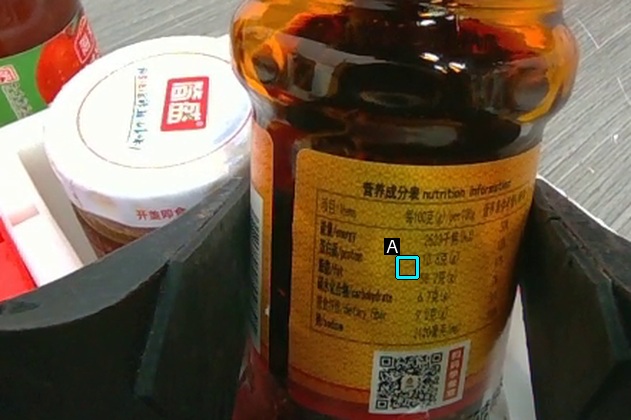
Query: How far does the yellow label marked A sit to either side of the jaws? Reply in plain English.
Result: Something like 0.2 in to the right.
